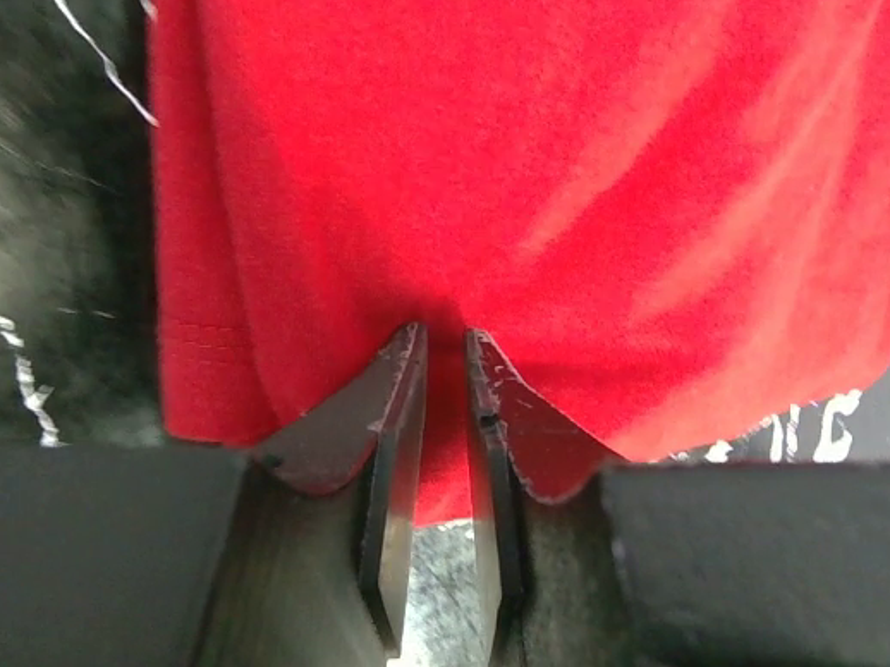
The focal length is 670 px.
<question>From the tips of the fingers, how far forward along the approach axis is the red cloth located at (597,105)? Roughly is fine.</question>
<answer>5 cm</answer>
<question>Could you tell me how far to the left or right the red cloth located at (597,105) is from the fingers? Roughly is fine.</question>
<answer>4 cm right</answer>
